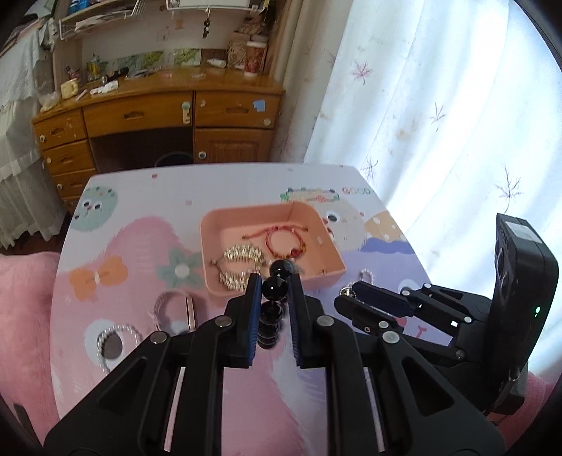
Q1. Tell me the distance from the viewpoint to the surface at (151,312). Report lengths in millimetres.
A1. 226 millimetres

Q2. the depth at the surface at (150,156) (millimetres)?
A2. 809 millimetres

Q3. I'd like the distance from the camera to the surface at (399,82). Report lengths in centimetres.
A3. 34.6 centimetres

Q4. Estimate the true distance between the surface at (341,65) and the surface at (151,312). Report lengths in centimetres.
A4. 62.1 centimetres

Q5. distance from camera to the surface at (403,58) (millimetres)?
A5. 323 millimetres

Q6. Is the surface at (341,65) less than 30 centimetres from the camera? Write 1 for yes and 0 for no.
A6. 0

